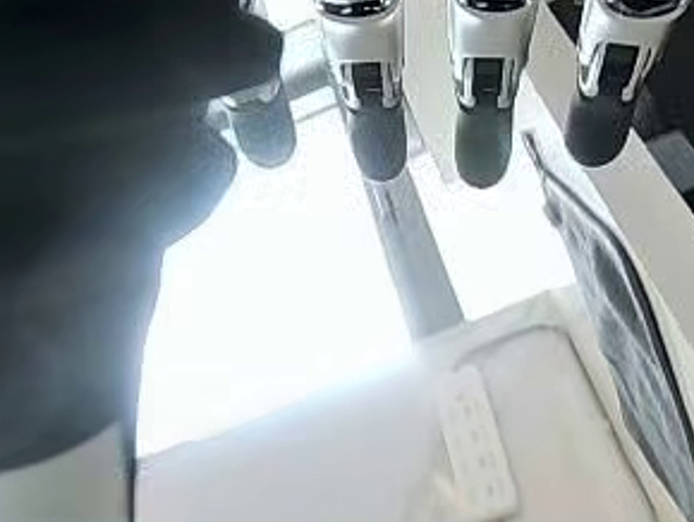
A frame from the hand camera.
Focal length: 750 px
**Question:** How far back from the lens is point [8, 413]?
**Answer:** About 6.4 centimetres.

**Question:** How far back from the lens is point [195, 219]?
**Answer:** About 7.3 centimetres.

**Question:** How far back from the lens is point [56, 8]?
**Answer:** About 5.2 centimetres.

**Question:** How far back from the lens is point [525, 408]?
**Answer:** About 93.3 centimetres.

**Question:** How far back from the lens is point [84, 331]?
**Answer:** About 6.5 centimetres.

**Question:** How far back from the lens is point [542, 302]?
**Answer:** About 100.1 centimetres.

